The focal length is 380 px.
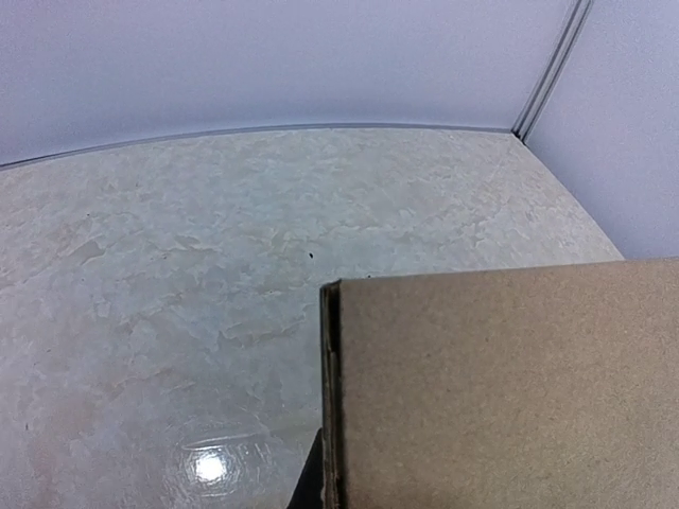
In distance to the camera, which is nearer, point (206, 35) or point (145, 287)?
point (145, 287)

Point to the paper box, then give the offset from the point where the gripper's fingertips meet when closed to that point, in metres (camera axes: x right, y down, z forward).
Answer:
(509, 393), offset (0.025, -0.029, -0.042)

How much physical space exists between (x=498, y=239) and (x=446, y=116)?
0.327 m

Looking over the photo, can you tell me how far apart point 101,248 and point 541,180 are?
698 mm

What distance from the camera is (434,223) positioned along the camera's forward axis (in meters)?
0.468

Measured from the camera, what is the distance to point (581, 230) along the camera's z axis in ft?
1.788

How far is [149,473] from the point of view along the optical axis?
0.726ft

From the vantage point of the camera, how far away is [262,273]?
1.196 feet

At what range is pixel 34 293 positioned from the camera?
0.286 m

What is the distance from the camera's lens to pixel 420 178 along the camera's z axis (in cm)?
52.8

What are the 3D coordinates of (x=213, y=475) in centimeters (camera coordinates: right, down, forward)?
(-9.4, 16.3, 23.4)

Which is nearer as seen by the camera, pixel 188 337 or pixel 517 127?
pixel 188 337

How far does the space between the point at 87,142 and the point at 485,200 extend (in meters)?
0.606

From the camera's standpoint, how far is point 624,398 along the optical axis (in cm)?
4.9

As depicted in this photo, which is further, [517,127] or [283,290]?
[517,127]

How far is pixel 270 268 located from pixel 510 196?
40.4 centimetres

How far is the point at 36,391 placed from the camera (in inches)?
9.07

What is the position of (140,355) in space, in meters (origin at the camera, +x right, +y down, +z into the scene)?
(-0.171, 0.086, 0.281)
